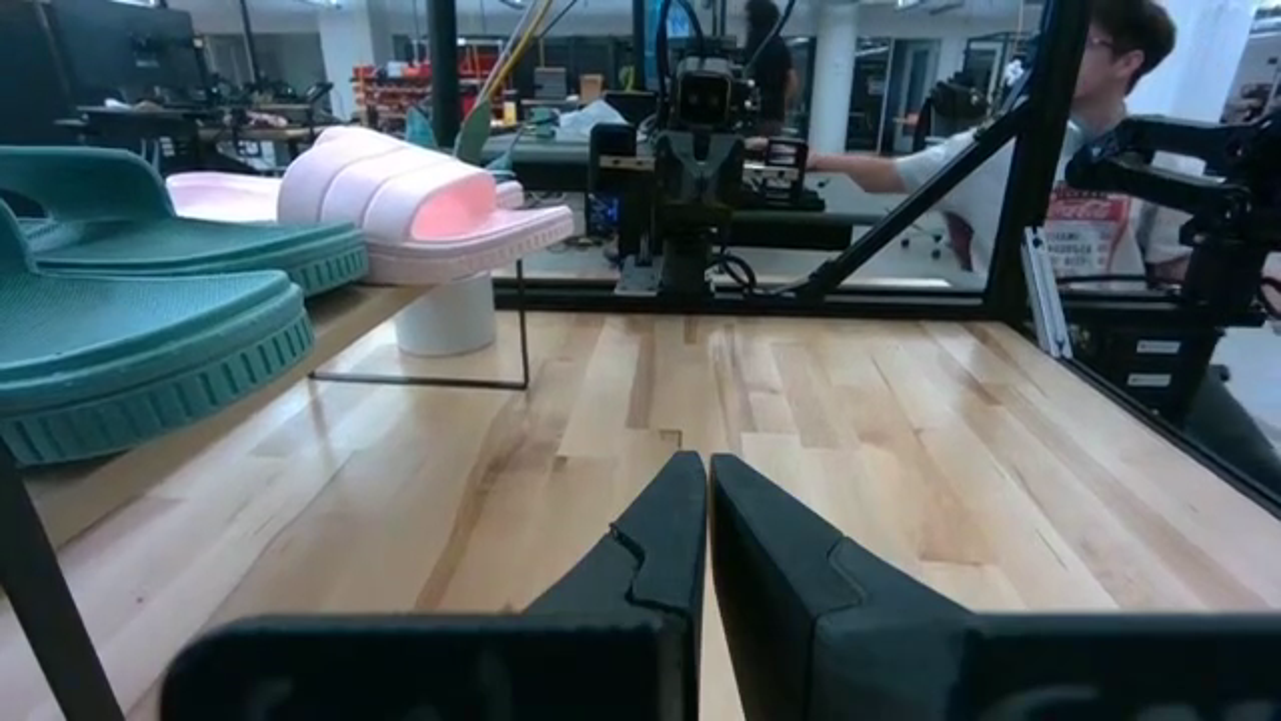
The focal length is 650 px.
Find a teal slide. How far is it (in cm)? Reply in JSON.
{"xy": [113, 231], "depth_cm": 29.6}
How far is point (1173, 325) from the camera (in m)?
0.690
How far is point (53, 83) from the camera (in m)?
3.429
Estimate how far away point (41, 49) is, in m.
3.360
